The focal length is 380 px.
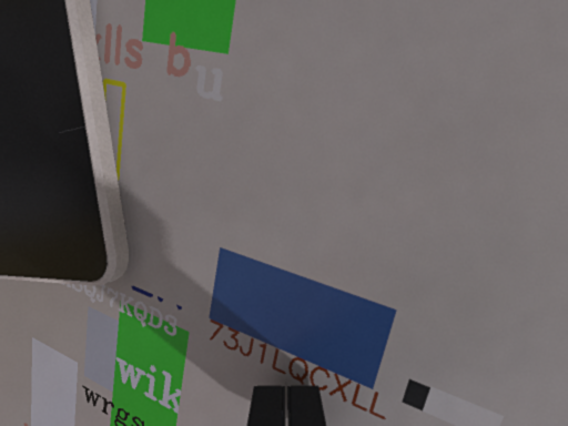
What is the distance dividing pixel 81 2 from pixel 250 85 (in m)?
0.056

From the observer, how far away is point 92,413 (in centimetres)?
14.2

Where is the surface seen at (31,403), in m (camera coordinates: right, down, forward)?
(-0.105, 0.079, 0.156)

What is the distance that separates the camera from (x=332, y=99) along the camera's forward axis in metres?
0.087

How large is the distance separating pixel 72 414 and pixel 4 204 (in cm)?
8.5

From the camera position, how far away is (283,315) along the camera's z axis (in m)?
0.102

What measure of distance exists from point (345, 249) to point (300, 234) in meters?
0.012

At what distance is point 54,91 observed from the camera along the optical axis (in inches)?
4.29

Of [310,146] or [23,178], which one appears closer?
[310,146]

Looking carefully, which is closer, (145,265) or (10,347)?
(145,265)

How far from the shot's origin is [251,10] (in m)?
0.091

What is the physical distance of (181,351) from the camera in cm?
11.9

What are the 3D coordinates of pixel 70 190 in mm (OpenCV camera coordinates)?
(-65, -7, 114)

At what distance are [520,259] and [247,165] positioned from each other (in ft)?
0.216

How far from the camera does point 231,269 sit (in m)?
0.106

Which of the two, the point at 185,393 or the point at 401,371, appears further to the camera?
the point at 185,393

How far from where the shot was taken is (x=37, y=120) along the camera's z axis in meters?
0.114

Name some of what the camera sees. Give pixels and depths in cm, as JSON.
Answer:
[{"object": "phone", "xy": [56, 149], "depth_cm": 11.3}]
